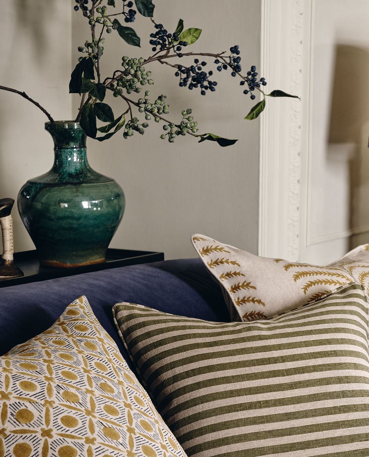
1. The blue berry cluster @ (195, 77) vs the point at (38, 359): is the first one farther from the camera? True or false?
true
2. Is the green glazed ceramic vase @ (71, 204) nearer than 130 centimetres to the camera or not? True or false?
false
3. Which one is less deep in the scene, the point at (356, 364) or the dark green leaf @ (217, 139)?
the point at (356, 364)
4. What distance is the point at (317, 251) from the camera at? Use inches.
95.5 inches
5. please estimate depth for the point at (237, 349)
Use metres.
1.359 metres
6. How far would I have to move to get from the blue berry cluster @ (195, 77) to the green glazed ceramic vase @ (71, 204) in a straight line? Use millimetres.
409 millimetres
